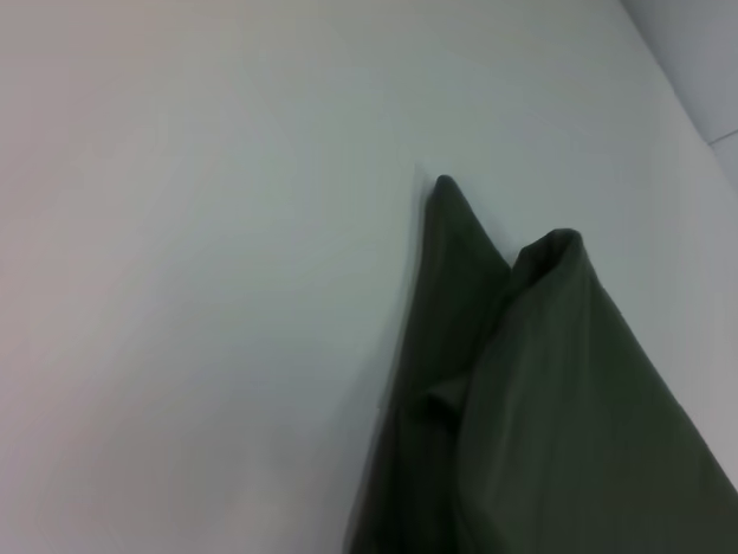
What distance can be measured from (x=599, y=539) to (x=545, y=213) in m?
0.184

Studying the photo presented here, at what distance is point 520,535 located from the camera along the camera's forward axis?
0.246 meters

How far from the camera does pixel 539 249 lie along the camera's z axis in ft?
1.056

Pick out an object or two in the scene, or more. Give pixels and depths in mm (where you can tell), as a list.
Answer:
- shirt (549,405)
- table (181,289): 188 mm

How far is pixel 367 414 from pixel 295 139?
99 mm

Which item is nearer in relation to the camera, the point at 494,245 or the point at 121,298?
the point at 121,298

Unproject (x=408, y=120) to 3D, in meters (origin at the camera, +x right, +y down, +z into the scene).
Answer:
(0.018, -0.071, 0.326)

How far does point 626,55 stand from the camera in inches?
29.35

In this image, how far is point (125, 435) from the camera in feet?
0.525

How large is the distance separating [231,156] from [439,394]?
0.336 feet

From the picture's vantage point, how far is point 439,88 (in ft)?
1.197

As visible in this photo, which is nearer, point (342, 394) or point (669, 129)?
point (342, 394)

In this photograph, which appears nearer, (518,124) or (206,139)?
(206,139)

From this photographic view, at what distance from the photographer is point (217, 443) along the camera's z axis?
0.178m

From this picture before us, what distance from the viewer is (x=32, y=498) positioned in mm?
140

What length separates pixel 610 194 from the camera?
52.6cm

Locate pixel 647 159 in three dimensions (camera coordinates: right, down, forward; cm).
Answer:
(24.8, -10.5, 65.1)

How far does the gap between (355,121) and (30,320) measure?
0.550 feet
